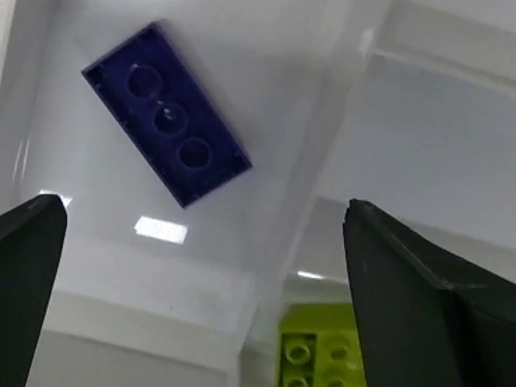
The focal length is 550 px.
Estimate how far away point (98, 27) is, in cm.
20.0
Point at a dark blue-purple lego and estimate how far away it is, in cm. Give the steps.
Pixel: (143, 81)
Endpoints: (119, 46), (214, 188)
Span in the image = sqrt((214 - 119)^2 + (188 - 46)^2) = 171 px
Real span: about 6.3 cm
Depth = focal length * real span / span in the image = 550 * 6.3 / 171 = 20.3 cm
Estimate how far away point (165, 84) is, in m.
0.197
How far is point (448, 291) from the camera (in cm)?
8.4
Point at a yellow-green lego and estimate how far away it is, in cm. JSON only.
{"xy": [320, 359], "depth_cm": 22.1}
